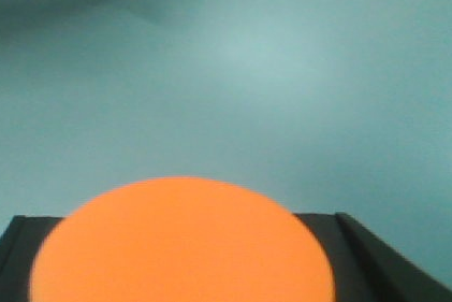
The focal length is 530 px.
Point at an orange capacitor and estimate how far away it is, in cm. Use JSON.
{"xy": [177, 282], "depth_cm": 8.7}
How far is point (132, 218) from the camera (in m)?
0.098
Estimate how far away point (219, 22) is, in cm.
164.8
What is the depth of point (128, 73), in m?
1.521
